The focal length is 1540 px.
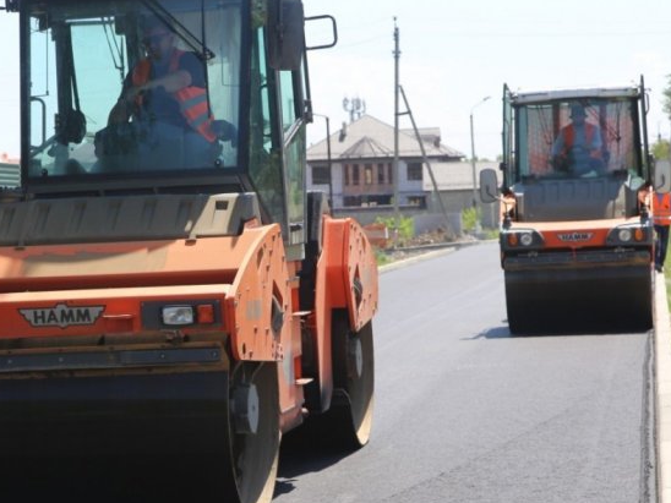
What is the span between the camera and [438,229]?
262 feet

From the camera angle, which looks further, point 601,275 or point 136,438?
point 601,275

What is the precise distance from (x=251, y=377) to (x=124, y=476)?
823mm

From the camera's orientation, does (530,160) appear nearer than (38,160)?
No

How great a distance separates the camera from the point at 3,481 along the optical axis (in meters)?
7.25

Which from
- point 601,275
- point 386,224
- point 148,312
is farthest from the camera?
point 386,224

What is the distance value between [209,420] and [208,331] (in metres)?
0.41

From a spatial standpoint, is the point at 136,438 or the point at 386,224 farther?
the point at 386,224

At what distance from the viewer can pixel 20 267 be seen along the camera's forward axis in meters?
7.52

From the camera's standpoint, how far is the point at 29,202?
321 inches

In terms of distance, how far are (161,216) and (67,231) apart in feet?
1.67

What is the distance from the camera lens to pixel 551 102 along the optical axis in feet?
64.0

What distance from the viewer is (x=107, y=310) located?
22.9 feet

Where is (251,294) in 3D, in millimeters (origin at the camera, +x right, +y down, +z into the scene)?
(-396, 202, 7274)

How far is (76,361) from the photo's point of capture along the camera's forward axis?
703 cm

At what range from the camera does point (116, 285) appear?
738cm

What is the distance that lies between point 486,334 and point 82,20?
10674 mm

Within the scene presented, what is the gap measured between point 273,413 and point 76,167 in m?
1.83

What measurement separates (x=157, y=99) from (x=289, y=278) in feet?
4.10

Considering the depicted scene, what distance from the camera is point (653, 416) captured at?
36.8 ft

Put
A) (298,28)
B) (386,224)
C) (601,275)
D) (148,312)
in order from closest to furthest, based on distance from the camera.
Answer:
1. (148,312)
2. (298,28)
3. (601,275)
4. (386,224)

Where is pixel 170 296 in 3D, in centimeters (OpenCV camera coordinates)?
(-75, 21, 696)

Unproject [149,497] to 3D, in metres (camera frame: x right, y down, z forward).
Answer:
(-0.87, 1.16, 7.22)
